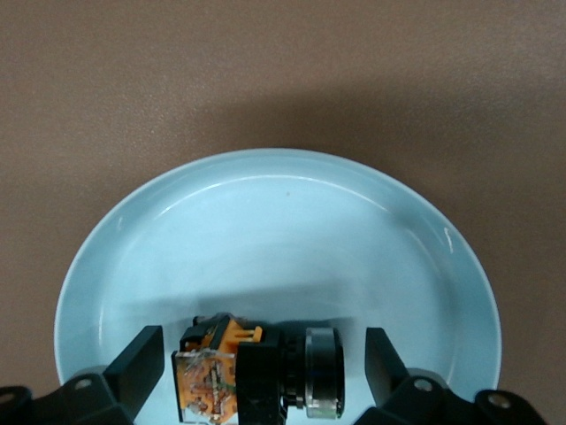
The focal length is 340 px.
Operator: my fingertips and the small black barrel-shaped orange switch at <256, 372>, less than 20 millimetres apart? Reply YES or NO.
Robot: NO
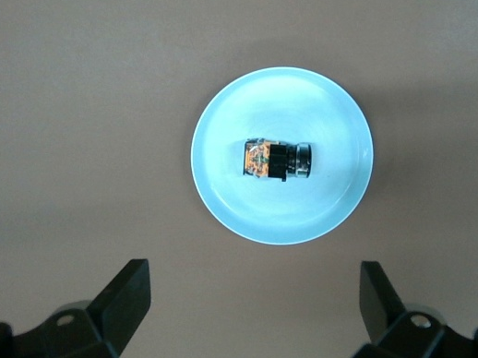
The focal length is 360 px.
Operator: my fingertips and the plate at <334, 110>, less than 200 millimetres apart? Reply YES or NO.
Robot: NO
